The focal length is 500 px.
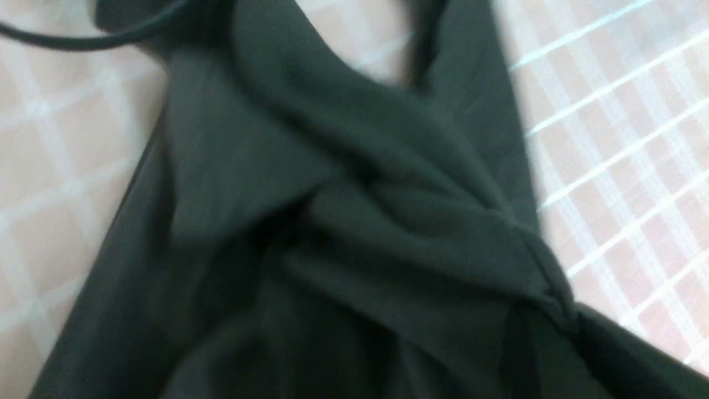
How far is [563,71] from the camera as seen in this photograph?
1.212ft

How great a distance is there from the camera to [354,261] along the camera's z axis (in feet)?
0.742

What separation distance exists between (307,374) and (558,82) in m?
0.270

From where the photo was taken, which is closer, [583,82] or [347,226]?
[347,226]

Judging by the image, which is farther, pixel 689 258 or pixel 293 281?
pixel 689 258

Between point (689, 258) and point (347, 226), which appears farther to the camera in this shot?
point (689, 258)

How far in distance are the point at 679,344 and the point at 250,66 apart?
1.093ft

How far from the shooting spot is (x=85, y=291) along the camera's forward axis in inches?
9.84

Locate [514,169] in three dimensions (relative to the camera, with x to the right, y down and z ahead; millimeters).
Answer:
(88, -23, 295)

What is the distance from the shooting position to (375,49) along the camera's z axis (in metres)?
0.302

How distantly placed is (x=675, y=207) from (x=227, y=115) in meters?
0.321

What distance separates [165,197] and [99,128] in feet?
0.200

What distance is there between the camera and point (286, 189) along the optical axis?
0.817 feet

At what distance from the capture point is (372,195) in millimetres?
236

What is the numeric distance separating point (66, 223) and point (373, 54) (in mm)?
194

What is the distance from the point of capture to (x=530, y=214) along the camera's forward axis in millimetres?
295

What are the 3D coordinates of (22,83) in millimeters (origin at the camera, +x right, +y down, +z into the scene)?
(-187, -69, 276)

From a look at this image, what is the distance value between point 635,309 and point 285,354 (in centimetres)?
24.4

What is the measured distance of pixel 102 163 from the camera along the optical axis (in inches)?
10.94

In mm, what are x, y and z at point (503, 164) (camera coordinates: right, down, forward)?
(81, -26, 292)

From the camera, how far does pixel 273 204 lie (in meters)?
0.250
